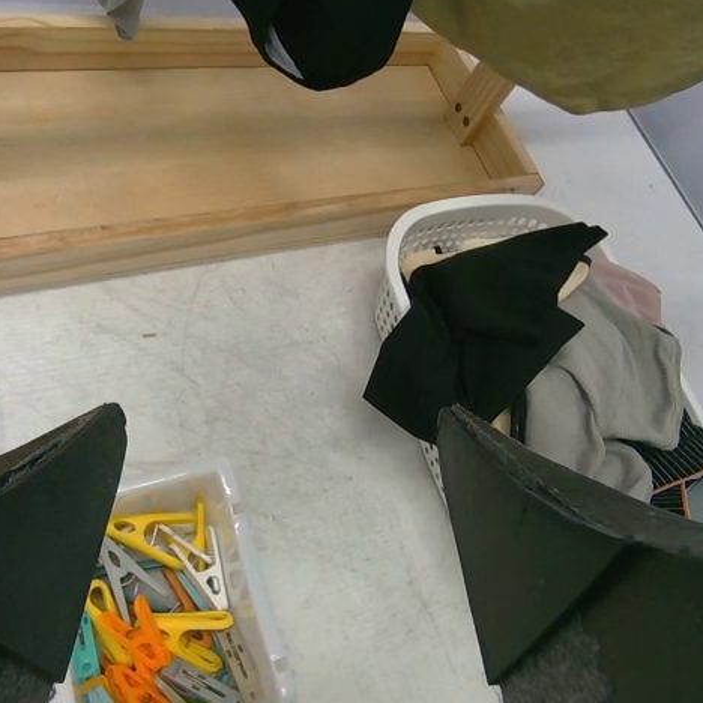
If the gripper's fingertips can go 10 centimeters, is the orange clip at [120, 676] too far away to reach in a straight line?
yes
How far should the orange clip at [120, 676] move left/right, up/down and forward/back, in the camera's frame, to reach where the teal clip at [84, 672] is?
1.6 centimeters left, then 0.9 centimeters up, then 1.3 centimeters back
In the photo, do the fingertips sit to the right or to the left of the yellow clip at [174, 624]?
right
